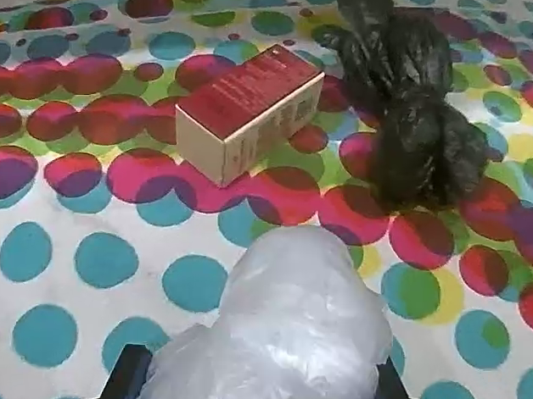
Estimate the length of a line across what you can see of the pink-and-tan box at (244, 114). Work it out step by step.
Physical size ≈ 7.0 cm
Edge pixels: (180, 156), (317, 68)
Size in pixels = sqrt((317 - 180)^2 + (156 - 68)^2) = 163 px
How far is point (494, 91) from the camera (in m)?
0.269
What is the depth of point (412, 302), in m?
0.193
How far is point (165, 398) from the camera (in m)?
0.098
